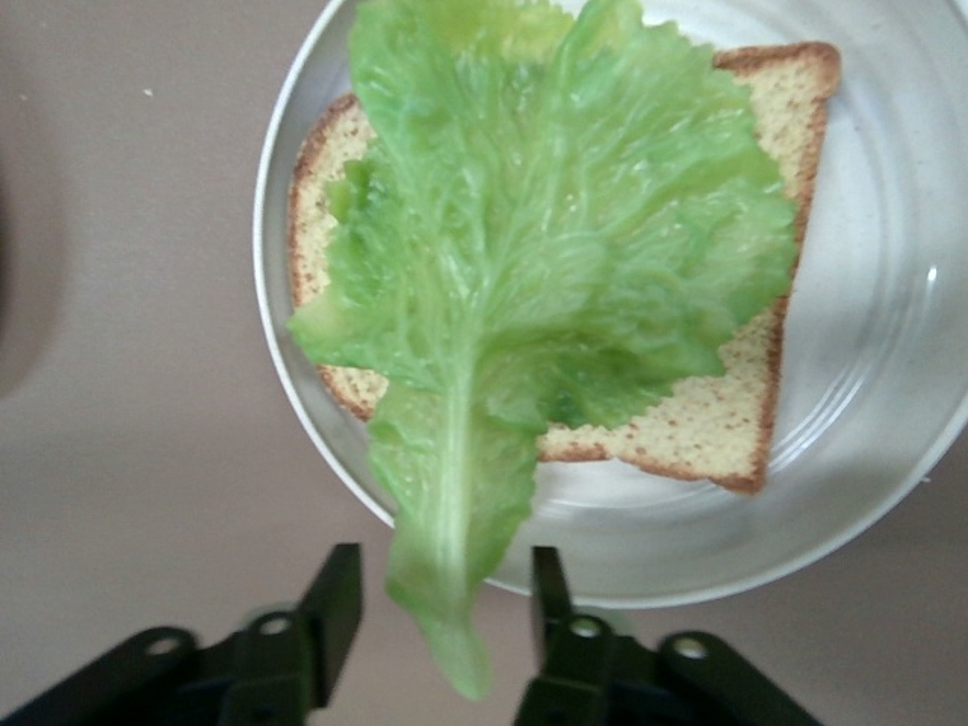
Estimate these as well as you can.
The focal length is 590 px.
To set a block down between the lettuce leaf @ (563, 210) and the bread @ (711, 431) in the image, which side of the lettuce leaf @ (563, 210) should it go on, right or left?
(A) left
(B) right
(B) right

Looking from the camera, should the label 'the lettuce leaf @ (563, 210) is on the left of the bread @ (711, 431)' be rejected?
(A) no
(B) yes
(A) no

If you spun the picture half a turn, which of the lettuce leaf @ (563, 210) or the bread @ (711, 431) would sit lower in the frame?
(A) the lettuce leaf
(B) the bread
(A) the lettuce leaf

